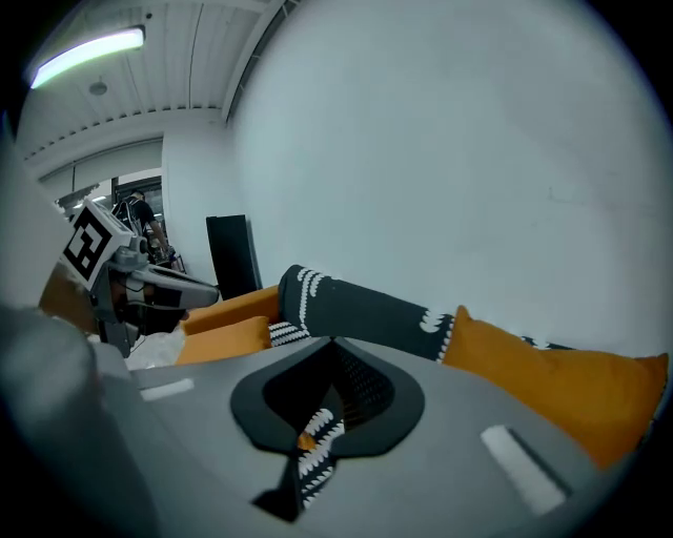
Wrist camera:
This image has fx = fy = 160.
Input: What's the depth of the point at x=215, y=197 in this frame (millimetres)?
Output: I'd estimate 1671 mm.
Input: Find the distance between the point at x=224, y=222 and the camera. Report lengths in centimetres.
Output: Maybe 125.4 cm.
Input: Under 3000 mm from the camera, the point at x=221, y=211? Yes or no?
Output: Yes.
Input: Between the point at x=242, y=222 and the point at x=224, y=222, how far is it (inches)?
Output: roughly 6.6 in
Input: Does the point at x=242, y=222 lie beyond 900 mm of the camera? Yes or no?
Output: Yes.
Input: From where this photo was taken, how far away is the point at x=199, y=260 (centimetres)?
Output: I'd estimate 176.7 cm.
